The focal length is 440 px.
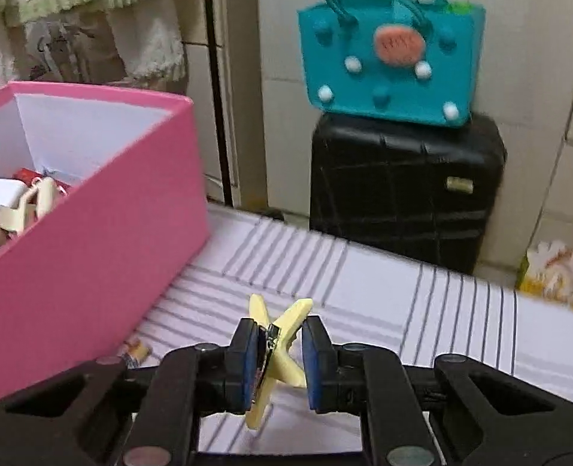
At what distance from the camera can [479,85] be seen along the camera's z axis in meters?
0.820

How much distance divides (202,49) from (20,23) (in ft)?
1.759

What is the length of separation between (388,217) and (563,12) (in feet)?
1.778

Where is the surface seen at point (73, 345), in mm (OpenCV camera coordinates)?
(-112, 60, 211)

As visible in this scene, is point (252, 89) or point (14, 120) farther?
point (252, 89)

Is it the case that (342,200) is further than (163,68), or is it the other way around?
(163,68)

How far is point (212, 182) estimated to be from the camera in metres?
1.448

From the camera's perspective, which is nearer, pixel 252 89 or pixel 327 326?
pixel 327 326

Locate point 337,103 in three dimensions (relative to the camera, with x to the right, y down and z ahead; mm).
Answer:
(96, -239, 797)

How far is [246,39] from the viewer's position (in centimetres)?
121.2

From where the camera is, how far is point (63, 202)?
7.26 inches

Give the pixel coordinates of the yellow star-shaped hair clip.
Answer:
(275, 347)

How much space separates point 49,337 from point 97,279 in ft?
0.136

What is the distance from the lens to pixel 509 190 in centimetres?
92.3

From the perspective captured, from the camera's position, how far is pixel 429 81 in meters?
0.702

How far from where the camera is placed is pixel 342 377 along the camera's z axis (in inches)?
3.71

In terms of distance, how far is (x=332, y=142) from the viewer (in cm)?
78.4

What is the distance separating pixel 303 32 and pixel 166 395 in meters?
0.758
